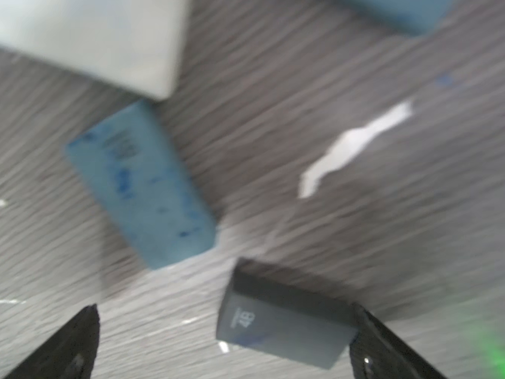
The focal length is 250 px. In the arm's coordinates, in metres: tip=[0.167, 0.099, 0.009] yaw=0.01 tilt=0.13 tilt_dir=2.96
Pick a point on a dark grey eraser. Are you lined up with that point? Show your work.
Dark grey eraser: at (297, 325)
Going straight down, the gripper lands at: (229, 318)
Error right in the picture ≈ 0.023 m
Error up in the picture ≈ 0.007 m, ignoring height (the point only appears below the landing spot because of the viewpoint)
Picture right, in the arm's axes = (cos(yaw), sin(yaw)) = (cos(0.01), sin(0.01)) = (1.000, 0.010)
Picture up, in the arm's axes = (-sin(yaw), cos(yaw)) = (-0.010, 1.000)
Move = error right × picture right + error up × picture up = 0.023 × (1.000, 0.010) + 0.007 × (-0.010, 1.000) = (0.023, 0.007) m
New position = tip + move = (0.167, 0.099) + (0.023, 0.007) = (0.190, 0.106) m
Length of the move = √(0.023² + 0.007²) = 0.024 m
Lined up (within 0.02 m)? 0.024 ≥ 0.02, so no
